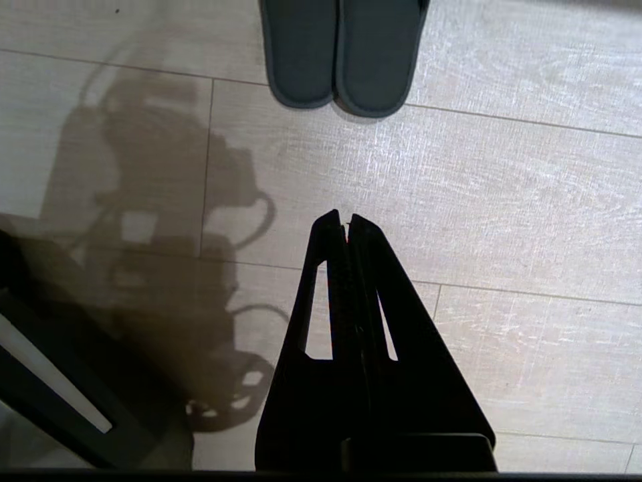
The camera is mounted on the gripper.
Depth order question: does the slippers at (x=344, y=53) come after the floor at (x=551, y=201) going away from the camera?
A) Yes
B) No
B) No
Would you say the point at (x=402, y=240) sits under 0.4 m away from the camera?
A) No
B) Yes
A) No
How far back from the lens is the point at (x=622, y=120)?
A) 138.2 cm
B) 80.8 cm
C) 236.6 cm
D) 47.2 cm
D) 47.2 cm
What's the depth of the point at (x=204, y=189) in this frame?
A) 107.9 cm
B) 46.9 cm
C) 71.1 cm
B) 46.9 cm
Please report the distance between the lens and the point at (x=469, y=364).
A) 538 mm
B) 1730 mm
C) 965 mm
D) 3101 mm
A) 538 mm
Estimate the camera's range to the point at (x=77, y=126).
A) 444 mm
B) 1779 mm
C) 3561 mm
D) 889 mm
A) 444 mm
